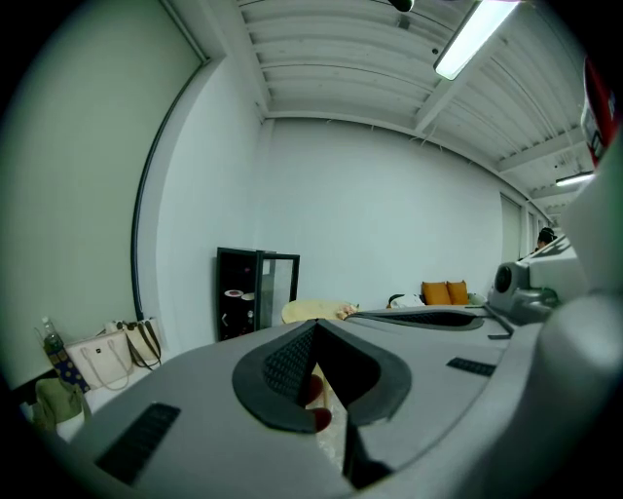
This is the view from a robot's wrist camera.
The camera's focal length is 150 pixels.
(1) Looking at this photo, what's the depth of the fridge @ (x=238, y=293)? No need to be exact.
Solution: 112 cm
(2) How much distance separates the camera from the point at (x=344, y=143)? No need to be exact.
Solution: 156 cm
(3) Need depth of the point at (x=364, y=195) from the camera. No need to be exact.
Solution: 157 cm
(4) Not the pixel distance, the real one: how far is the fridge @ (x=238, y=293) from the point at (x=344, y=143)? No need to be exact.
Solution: 198 cm
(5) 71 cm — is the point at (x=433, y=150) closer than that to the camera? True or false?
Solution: false
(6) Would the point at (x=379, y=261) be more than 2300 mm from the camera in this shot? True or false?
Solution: false
